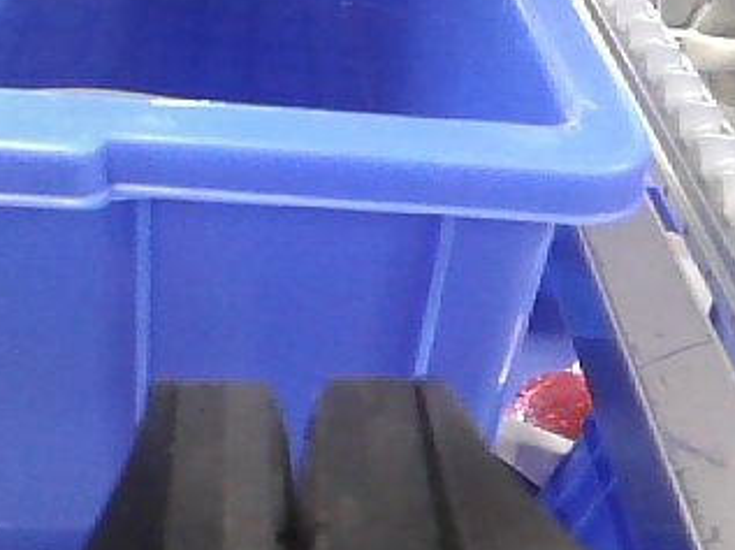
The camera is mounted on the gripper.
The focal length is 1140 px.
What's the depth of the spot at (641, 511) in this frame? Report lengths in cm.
39.2
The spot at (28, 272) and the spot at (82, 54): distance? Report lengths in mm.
367
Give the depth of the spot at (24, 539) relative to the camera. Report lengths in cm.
33.0
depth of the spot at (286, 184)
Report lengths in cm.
24.2
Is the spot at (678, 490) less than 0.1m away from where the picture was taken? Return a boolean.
false
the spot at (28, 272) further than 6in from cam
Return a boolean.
true
